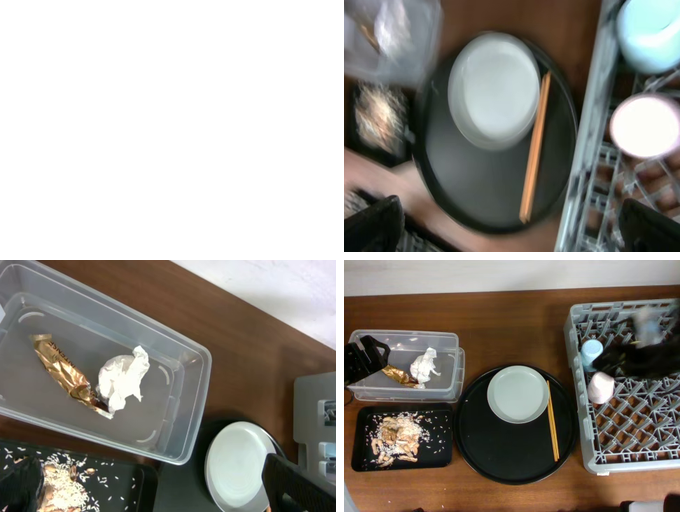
Compared with the fingertips, the tissue @ column 123, row 380 sits off to the side by 5 cm left.
The approach-axis offset between the TCP and the tissue @ column 123, row 380 is 26 cm.
